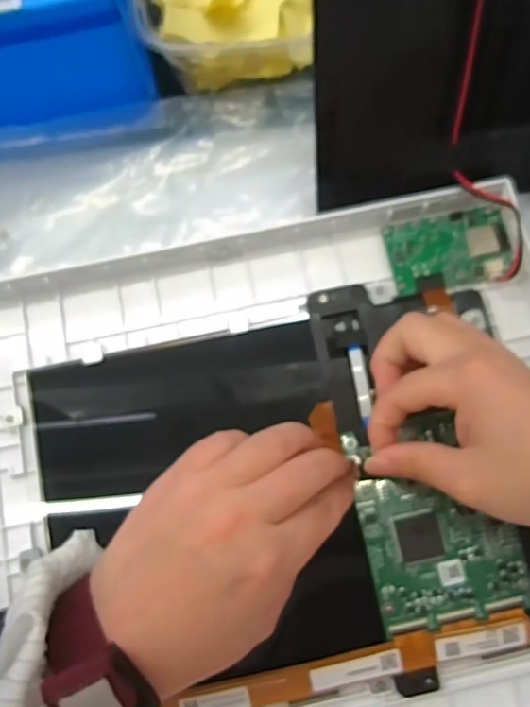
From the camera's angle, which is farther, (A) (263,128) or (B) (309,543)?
(A) (263,128)

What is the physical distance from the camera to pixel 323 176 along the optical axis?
0.270 metres

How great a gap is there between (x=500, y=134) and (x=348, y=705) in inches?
11.02

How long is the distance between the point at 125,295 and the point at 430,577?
0.674 ft

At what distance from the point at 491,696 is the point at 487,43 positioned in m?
0.284

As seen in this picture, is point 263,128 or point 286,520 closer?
point 286,520

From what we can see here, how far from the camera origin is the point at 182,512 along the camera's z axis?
0.628 ft

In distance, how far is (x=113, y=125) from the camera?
0.305 m

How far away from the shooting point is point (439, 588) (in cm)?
22.5

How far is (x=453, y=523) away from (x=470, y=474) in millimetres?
50

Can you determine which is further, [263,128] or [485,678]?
[263,128]

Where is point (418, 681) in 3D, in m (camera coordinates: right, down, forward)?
(0.069, 0.147, 0.218)

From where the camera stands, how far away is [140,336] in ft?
0.916

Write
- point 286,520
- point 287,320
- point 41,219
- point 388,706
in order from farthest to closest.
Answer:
point 41,219 > point 287,320 > point 388,706 > point 286,520

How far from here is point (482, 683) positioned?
21.9cm

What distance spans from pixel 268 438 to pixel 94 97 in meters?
0.210

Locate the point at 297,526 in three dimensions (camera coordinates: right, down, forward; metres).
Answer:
(0.013, 0.067, 0.195)

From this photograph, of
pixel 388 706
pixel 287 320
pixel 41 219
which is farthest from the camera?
pixel 41 219

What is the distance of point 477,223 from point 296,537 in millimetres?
195

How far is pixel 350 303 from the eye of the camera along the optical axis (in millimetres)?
275

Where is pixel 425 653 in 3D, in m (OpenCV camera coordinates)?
(0.072, 0.134, 0.219)

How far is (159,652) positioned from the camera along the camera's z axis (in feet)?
0.581

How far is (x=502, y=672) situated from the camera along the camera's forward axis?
220 mm
